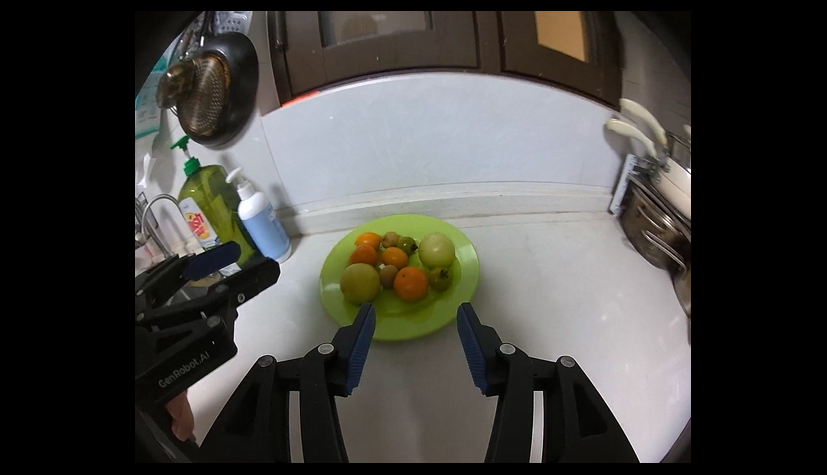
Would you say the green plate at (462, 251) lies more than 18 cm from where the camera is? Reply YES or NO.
YES
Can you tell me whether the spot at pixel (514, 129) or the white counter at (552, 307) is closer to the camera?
the white counter at (552, 307)
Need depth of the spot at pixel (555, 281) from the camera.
around 25.9 cm
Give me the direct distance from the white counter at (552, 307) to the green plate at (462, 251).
around 14.8 cm
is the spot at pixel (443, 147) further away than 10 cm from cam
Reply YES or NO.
YES
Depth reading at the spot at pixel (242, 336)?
around 22.6 cm
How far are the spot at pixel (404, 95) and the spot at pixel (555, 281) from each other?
around 33.9 cm
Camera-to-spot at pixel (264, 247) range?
around 29.7 cm
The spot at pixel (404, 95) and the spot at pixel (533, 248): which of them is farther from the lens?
the spot at pixel (533, 248)
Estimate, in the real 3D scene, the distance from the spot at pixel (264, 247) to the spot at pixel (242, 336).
around 15.4 cm
